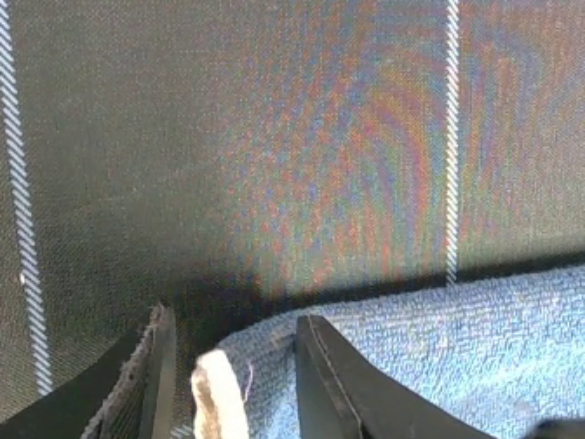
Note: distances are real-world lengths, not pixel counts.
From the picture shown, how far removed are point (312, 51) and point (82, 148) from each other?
5.6cm

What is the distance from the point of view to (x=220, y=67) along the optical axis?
149mm

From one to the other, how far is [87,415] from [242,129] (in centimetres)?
8.1

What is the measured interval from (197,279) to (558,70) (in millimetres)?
111

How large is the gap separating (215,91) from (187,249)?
0.116ft

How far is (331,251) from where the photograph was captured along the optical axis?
0.545 ft

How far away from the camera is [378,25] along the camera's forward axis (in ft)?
0.534

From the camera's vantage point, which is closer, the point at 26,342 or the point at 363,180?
the point at 26,342

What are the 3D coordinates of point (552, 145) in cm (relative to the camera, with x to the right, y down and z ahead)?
(7.0, -2.0, 18.9)

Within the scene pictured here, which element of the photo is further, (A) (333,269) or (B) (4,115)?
(A) (333,269)

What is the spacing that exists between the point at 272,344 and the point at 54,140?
0.063 m

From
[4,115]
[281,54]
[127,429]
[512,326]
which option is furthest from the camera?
[512,326]

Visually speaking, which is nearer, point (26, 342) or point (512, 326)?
point (26, 342)

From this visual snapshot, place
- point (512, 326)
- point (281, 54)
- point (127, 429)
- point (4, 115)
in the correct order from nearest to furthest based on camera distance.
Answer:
point (127, 429) → point (4, 115) → point (281, 54) → point (512, 326)

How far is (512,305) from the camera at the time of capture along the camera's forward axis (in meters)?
0.180

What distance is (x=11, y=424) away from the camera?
0.085 metres

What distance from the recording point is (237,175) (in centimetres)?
15.4

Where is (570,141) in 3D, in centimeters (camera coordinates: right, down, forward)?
(7.5, -2.1, 19.1)

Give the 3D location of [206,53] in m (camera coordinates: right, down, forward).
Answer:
(-0.019, -0.036, 0.147)

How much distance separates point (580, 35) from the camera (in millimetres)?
188

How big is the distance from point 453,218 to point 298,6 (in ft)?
0.219

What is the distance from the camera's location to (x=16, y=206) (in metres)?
0.135

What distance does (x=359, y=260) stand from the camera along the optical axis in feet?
0.556
